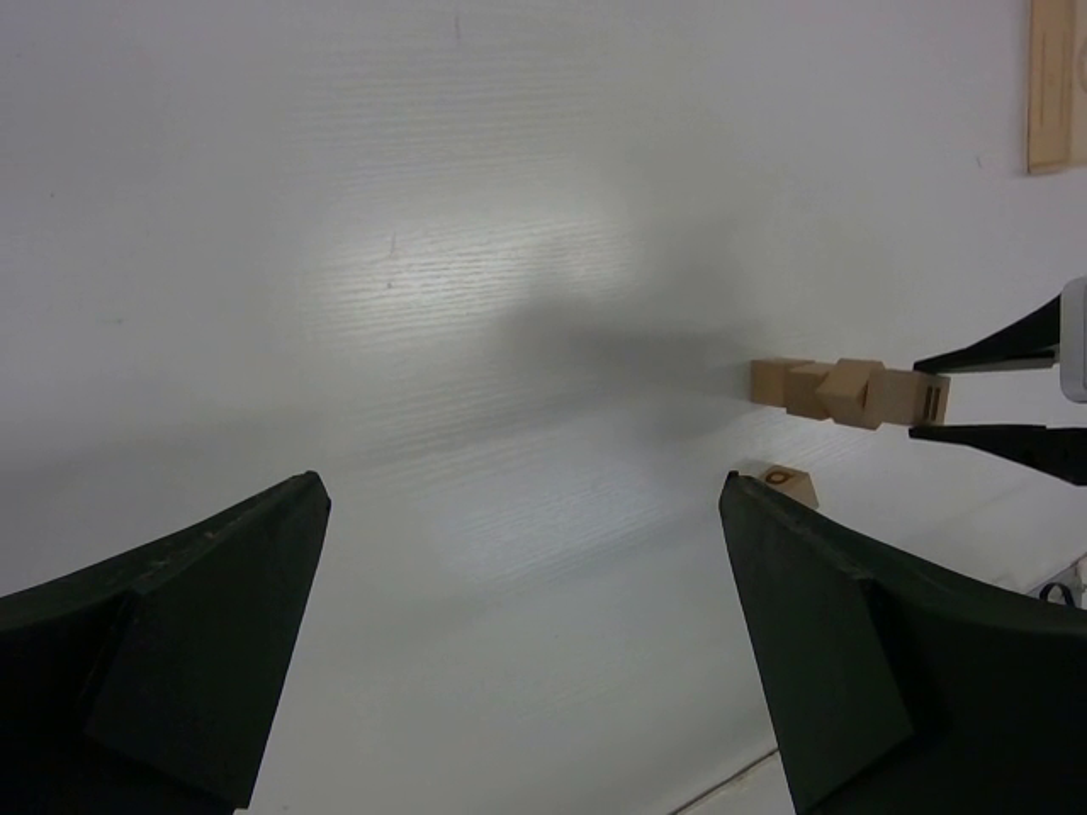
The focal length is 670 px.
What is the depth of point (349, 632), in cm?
34.5
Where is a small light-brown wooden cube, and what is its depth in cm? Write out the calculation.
Pixel: (904, 398)
Edge pixels: (903, 425), (912, 372)
Size in the image = √((912 − 903)² + (425 − 372)²) = 54 px
True size ≈ 2.9 cm
Distance from the camera = focal length × true size ÷ size in the image = 670 × 2.9 ÷ 54 = 36.0 cm
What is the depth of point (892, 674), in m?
0.077
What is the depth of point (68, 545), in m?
0.282
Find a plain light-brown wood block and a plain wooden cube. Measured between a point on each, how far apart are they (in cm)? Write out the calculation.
Plain light-brown wood block: pixel (802, 381), depth ≈ 41.8 cm
Plain wooden cube: pixel (768, 372), depth ≈ 44.4 cm
Gap in the image plane ≈ 1.5 cm
Depth gap = 44.4 − 41.8 = 2.6 cm
Total distance = √(gap in the image plane² + depth gap²) = √(1.5² + 2.6²) = 3.0 cm
